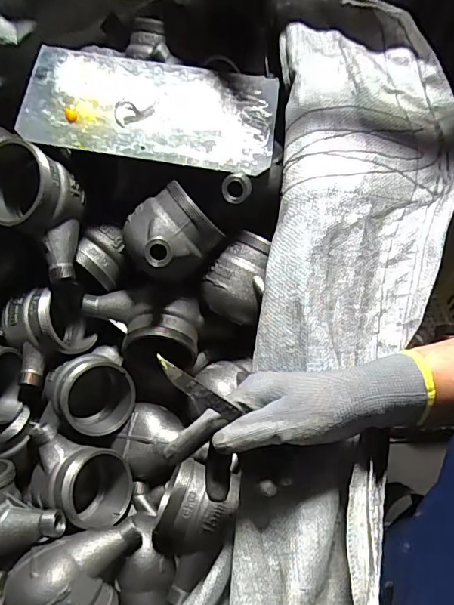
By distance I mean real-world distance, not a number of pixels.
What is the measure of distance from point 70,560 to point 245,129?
0.440m

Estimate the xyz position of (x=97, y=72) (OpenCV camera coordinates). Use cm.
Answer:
(-13.1, -22.9, 50.6)

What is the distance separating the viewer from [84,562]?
414 mm

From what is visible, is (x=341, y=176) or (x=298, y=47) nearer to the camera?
(x=341, y=176)

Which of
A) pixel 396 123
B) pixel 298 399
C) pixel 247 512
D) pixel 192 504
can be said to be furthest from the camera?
pixel 396 123

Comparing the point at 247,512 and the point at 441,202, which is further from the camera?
the point at 441,202

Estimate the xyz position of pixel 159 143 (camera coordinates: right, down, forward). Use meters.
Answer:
(-0.066, -0.151, 0.482)

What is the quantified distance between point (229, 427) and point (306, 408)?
5.7 cm

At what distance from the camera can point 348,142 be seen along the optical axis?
470mm

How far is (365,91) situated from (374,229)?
145 millimetres

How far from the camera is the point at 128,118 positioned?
0.482m

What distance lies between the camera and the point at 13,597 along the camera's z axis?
0.400m

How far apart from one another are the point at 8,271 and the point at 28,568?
0.304 meters

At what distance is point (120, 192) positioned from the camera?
50.0 cm

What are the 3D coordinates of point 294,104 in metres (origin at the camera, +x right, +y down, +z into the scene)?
(0.064, -0.191, 0.502)

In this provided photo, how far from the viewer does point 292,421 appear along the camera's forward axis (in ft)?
1.082

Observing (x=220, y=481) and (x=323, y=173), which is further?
(x=323, y=173)

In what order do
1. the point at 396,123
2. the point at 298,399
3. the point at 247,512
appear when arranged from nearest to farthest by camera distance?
1. the point at 298,399
2. the point at 247,512
3. the point at 396,123

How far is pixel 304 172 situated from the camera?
0.461 meters

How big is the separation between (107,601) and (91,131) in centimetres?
44.8

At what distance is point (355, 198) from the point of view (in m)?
0.456

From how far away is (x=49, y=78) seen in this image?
1.621 ft

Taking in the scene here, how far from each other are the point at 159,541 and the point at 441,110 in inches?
19.64
